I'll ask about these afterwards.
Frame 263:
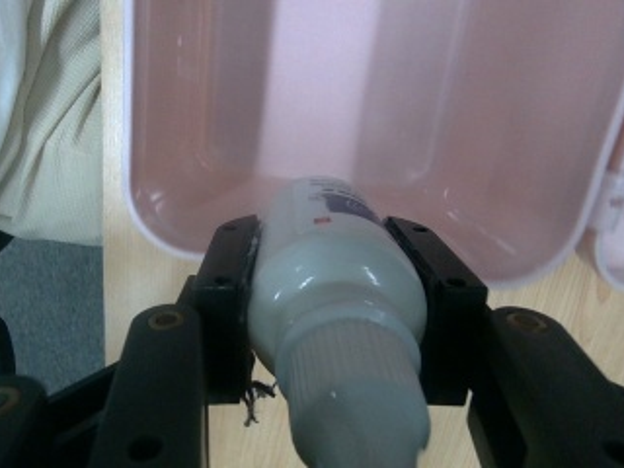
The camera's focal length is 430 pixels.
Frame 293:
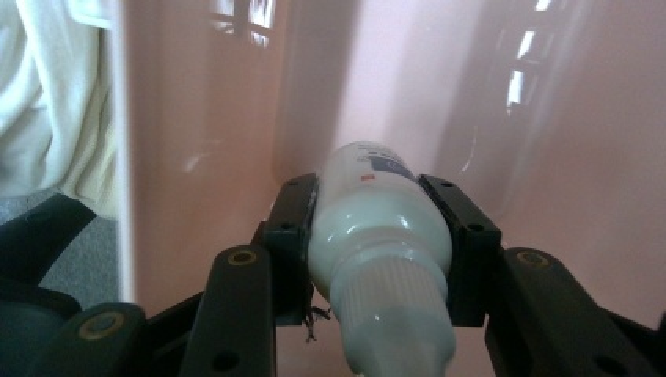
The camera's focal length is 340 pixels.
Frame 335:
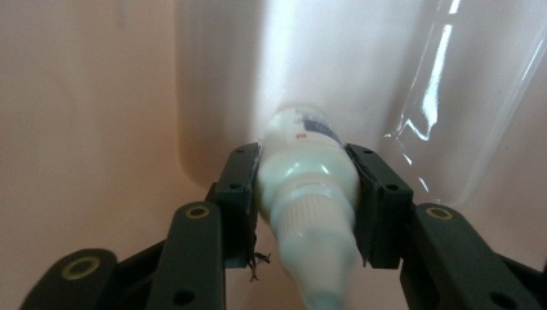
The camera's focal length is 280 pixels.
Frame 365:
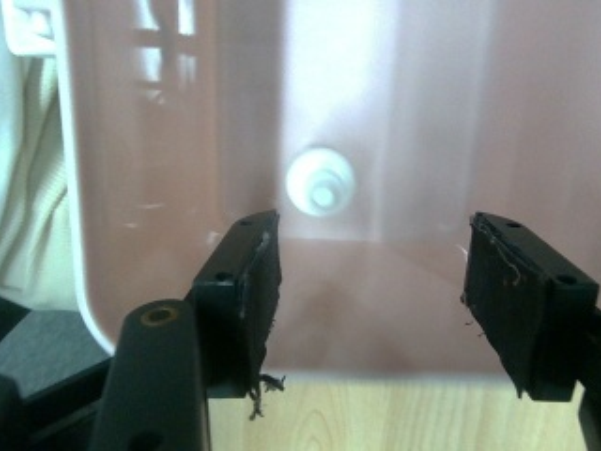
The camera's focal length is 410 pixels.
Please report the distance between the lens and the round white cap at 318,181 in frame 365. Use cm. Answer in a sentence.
The camera is separated from the round white cap at 318,181 in frame 365 by 22.6 cm.

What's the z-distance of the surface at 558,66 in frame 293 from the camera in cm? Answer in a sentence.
The scene depth at the surface at 558,66 in frame 293 is 16.8 cm.

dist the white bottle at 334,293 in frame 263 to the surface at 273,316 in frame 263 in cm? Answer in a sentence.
The distance of the white bottle at 334,293 in frame 263 from the surface at 273,316 in frame 263 is about 1.2 cm.

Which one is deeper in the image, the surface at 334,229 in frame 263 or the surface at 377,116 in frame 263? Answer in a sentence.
In terms of distance to the camera, between the surface at 377,116 in frame 263 and the surface at 334,229 in frame 263 the larger belongs to the surface at 377,116 in frame 263.

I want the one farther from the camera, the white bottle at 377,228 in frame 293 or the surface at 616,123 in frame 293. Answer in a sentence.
Out of the white bottle at 377,228 in frame 293 and the surface at 616,123 in frame 293, the one further from the camera is the surface at 616,123 in frame 293.

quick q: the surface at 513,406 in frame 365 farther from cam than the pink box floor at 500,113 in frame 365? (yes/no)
yes

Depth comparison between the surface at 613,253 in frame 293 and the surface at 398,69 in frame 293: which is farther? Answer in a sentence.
Between the surface at 613,253 in frame 293 and the surface at 398,69 in frame 293, the one lying at greater depth is the surface at 613,253 in frame 293.

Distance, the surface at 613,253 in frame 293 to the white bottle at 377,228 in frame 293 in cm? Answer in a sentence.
The direct distance between the surface at 613,253 in frame 293 and the white bottle at 377,228 in frame 293 works out to 21.0 cm.

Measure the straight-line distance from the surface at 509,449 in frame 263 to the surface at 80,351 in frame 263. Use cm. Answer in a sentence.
The estimated distance from the surface at 80,351 in frame 263 to the surface at 509,449 in frame 263 is 114.8 cm.

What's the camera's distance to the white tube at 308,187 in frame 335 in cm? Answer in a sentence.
The white tube at 308,187 in frame 335 appears at a camera distance of 7.1 cm.

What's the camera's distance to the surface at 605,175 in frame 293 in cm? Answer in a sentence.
Relative to the camera, the surface at 605,175 in frame 293 sits at a depth of 18.5 cm.

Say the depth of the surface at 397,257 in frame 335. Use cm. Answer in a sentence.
From the lens, the surface at 397,257 in frame 335 is about 7.8 cm away.

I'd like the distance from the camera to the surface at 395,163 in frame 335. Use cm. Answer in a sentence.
The scene depth at the surface at 395,163 in frame 335 is 12.9 cm.

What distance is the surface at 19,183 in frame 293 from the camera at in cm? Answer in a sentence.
The surface at 19,183 in frame 293 has a depth from the camera of 24.3 cm.

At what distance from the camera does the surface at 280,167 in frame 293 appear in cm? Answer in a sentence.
The distance from the camera to the surface at 280,167 in frame 293 comes out to 19.9 cm.

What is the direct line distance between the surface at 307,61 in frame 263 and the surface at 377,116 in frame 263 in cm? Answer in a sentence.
The real-world distance between the surface at 307,61 in frame 263 and the surface at 377,116 in frame 263 is approximately 5.2 cm.

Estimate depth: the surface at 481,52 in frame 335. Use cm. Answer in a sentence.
The distance between the lens and the surface at 481,52 in frame 335 is 10.6 cm.

